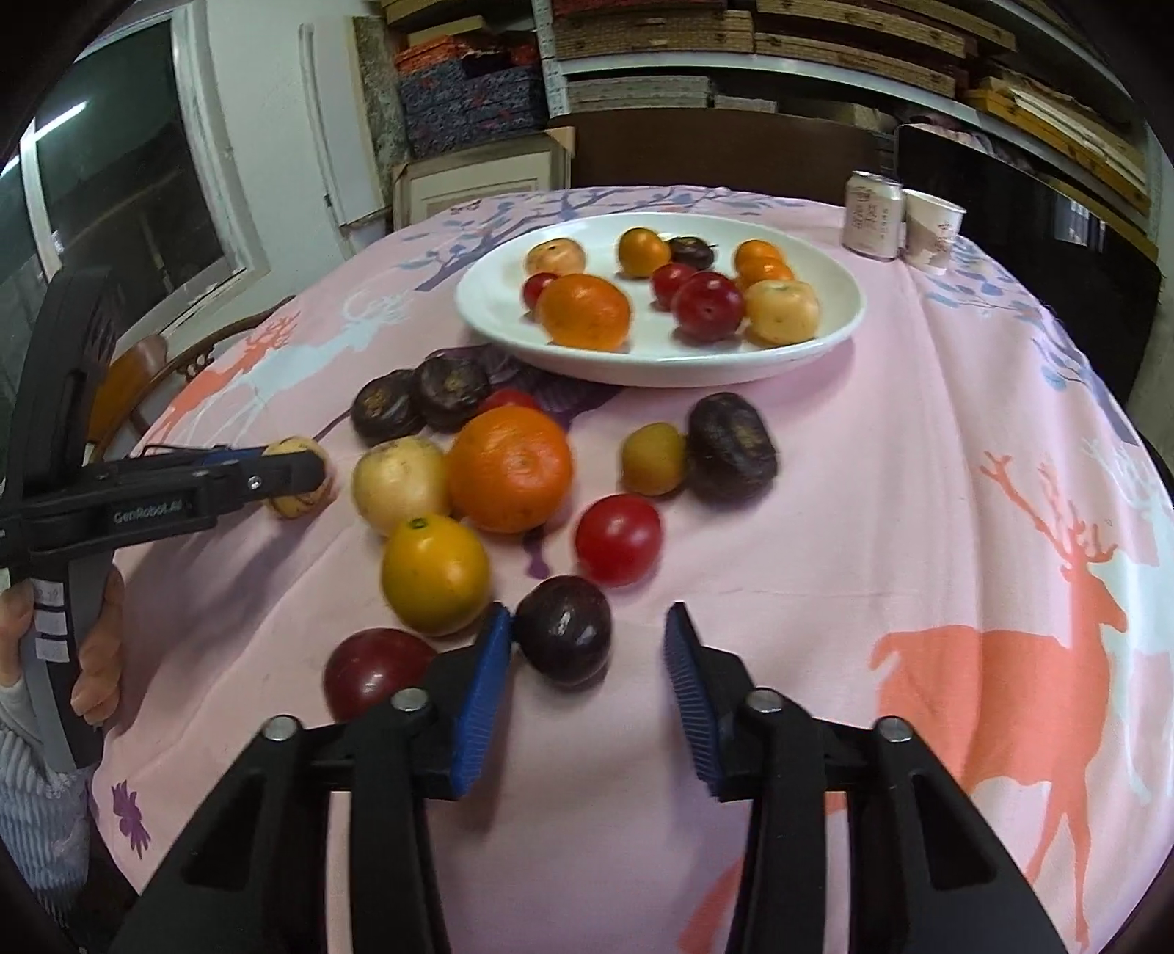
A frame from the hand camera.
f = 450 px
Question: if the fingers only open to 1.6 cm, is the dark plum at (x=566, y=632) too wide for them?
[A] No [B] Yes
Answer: [B]

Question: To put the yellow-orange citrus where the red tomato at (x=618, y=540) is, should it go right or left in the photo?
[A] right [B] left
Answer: [A]

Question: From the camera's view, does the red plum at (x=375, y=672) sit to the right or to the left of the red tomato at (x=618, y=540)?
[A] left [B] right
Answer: [A]

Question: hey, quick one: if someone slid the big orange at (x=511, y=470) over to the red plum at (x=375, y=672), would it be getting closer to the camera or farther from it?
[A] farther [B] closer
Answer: [B]

